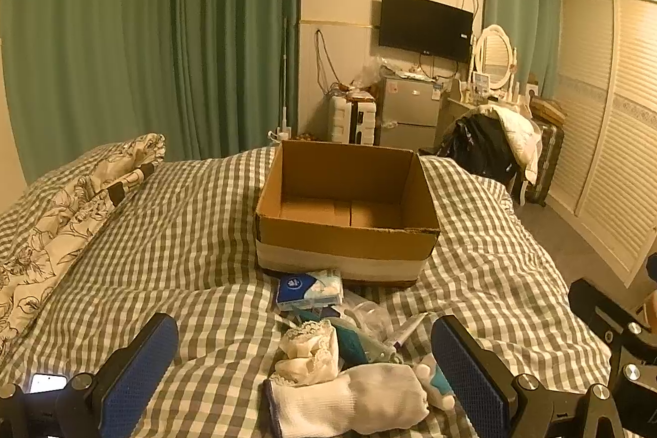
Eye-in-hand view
depth at the blue star: 0.204 m
the blue-and-white tissue pack depth: 0.337 m
the white rolled sock camera range: 0.198 m
